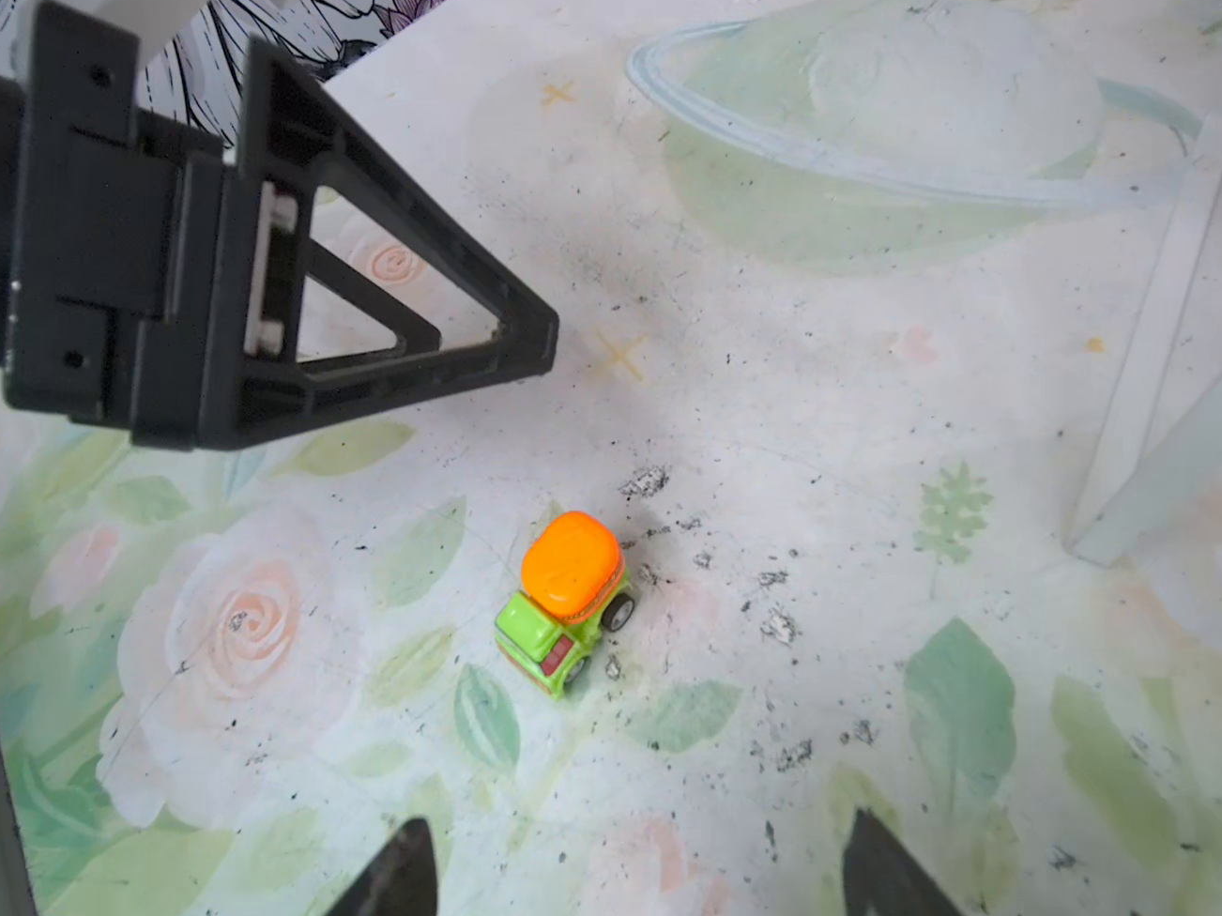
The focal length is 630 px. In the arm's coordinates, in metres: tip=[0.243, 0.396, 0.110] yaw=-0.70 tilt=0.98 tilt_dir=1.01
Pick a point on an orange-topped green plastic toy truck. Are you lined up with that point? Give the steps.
Orange-topped green plastic toy truck: pixel (572, 602)
Going straight down, the gripper lands at: (706, 852)
Error right in the picture: about -0.033 m
Error up in the picture: about 0.061 m
Picture right, in the arm's axes = (cos(yaw), sin(yaw)) = (cos(-0.70), sin(-0.70)) = (0.765, -0.644)
Picture up, in the arm's axes = (-sin(yaw), cos(yaw)) = (0.644, 0.765)
Move = error right * picture right + error up * picture up = -0.033 * (0.765, -0.644) + 0.061 * (0.644, 0.765) = (0.014, 0.068) m
New position = tip + move = (0.243, 0.396) + (0.014, 0.068) = (0.257, 0.464) m
Length of the move = sqrt(0.014^2 + 0.068^2) = 0.069 m
Lined up (within 0.02 m)? 0.069 >= 0.02, so no
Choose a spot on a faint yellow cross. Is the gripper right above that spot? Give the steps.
Faint yellow cross: pixel (615, 351)
Going straight down, the gripper lands at: (706, 852)
Error right in the picture: about -0.028 m
Error up in the picture: about 0.175 m
Picture right, in the arm's axes = (cos(yaw), sin(yaw)) = (cos(-0.70), sin(-0.70)) = (0.765, -0.644)
Picture up, in the arm's axes = (-sin(yaw), cos(yaw)) = (0.644, 0.765)
Move = error right * picture right + error up * picture up = -0.028 * (0.765, -0.644) + 0.175 * (0.644, 0.765) = (0.091, 0.152) m
New position = tip + move = (0.243, 0.396) + (0.091, 0.152) = (0.334, 0.548) m
Length of the move = sqrt(0.091^2 + 0.152^2) = 0.177 m
Lined up (within 0.02 m)? 0.177 >= 0.02, so no
